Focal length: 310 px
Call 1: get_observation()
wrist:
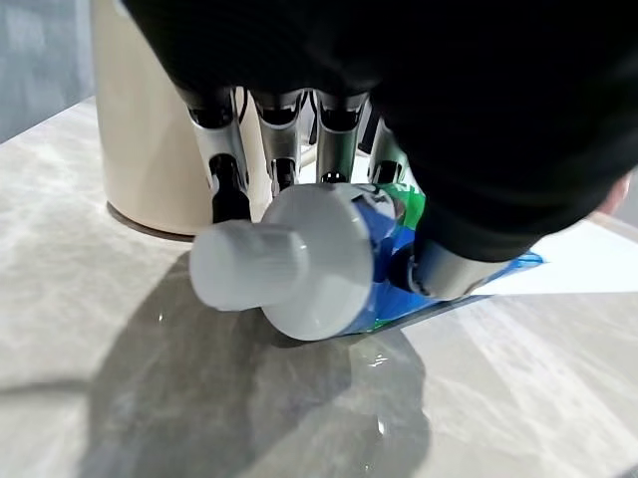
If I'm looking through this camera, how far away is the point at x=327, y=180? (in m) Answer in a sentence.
By my estimate, the point at x=327, y=180 is 0.161 m from the camera.

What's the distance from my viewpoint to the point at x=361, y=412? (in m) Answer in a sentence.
The point at x=361, y=412 sits 0.132 m from the camera.

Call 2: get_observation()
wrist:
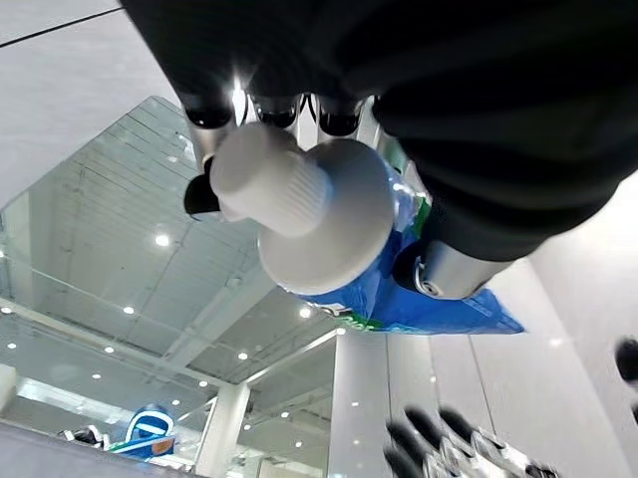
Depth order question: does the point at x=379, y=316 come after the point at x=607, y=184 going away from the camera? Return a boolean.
True

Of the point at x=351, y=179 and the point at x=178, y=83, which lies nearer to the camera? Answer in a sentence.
Depth-wise, of the point at x=351, y=179 and the point at x=178, y=83, the nearer is the point at x=178, y=83.

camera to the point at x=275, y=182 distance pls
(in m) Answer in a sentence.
From where the picture was taken, the point at x=275, y=182 is about 0.079 m away.

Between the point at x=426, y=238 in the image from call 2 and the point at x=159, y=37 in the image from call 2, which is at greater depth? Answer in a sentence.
Out of the point at x=426, y=238 in the image from call 2 and the point at x=159, y=37 in the image from call 2, the one further from the camera is the point at x=426, y=238 in the image from call 2.

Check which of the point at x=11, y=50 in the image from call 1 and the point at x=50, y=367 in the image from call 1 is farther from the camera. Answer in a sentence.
Between the point at x=50, y=367 in the image from call 1 and the point at x=11, y=50 in the image from call 1, the one that lies farther from the camera is the point at x=11, y=50 in the image from call 1.

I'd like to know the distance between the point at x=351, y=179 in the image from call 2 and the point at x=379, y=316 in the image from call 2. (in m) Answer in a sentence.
The estimated distance from the point at x=379, y=316 in the image from call 2 to the point at x=351, y=179 in the image from call 2 is 0.065 m.

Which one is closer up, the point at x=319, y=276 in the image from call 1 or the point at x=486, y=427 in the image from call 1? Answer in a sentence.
Checking the point at x=319, y=276 in the image from call 1 against the point at x=486, y=427 in the image from call 1, the one with less depth is the point at x=319, y=276 in the image from call 1.

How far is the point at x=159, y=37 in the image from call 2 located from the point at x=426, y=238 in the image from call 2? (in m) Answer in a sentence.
distance from the point at x=159, y=37 in the image from call 2 to the point at x=426, y=238 in the image from call 2 is roughly 0.080 m

